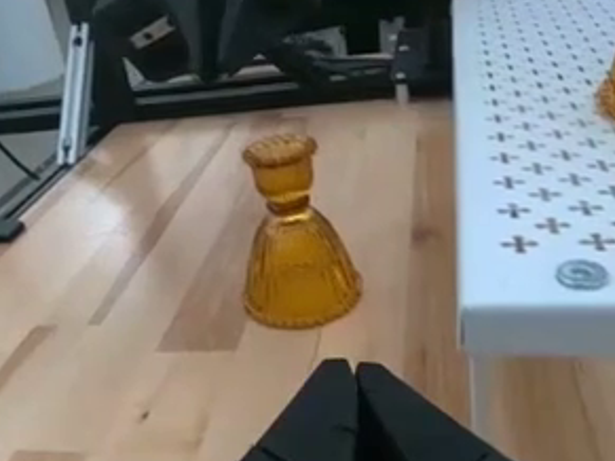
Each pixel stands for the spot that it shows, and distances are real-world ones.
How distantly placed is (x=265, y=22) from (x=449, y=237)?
6.76 inches

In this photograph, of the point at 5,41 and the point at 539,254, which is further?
the point at 5,41

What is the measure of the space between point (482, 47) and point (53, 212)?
0.38m

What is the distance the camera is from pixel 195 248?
1.523 ft

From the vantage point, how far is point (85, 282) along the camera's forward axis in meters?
0.44

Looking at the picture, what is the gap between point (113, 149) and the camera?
2.197 ft

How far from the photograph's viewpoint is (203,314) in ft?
1.28

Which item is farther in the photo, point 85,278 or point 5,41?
point 5,41

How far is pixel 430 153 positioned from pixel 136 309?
0.27 m

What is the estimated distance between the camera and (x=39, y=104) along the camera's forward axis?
782 mm

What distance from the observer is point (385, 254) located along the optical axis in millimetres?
421

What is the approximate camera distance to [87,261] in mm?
466

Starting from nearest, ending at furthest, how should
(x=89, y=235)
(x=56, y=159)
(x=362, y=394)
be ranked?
(x=362, y=394)
(x=89, y=235)
(x=56, y=159)

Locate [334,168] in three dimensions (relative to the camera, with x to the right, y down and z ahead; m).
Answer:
(0.021, -0.049, 0.551)

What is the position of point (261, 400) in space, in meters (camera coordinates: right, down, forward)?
(-0.022, 0.080, 0.317)

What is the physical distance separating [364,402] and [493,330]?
0.05 meters

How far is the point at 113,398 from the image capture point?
33.2 cm

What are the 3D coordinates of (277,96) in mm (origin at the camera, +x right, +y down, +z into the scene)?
(-31, -136, 708)

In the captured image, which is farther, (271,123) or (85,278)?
(271,123)

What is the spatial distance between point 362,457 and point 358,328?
0.28 m

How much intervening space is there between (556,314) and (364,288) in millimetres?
263

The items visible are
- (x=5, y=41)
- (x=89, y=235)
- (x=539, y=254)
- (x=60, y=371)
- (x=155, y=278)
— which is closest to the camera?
(x=539, y=254)

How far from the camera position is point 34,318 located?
0.41 m
